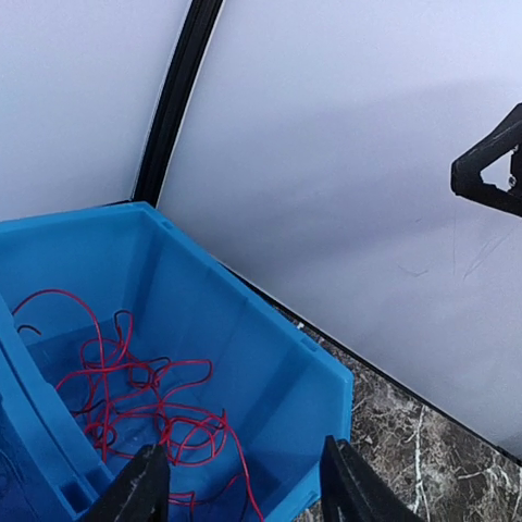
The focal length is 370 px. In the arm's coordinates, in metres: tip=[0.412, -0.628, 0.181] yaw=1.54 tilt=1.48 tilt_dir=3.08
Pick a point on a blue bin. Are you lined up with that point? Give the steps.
Blue bin: pixel (283, 390)
Going straight down, the gripper lands: below the picture
Offset right in the picture ~ 0.049 m
Offset up in the picture ~ 0.098 m
Picture right, in the arm's axes = (cos(yaw), sin(yaw)) = (cos(1.54), sin(1.54)) = (0.031, 1.000)
Picture up, in the arm's axes = (-sin(yaw), cos(yaw)) = (-1.000, 0.031)
Move = offset right * picture right + offset up * picture up = 0.049 * (0.031, 1.000) + 0.098 * (-1.000, 0.031) = (-0.096, 0.052) m
Goal = tip + move = (0.412, -0.628) + (-0.096, 0.052) = (0.316, -0.576) m
Distance to move = sqrt((-0.096)**2 + 0.052**2) = 0.109 m
Lined up (within 0.02 m)? 0.109 >= 0.02, so no
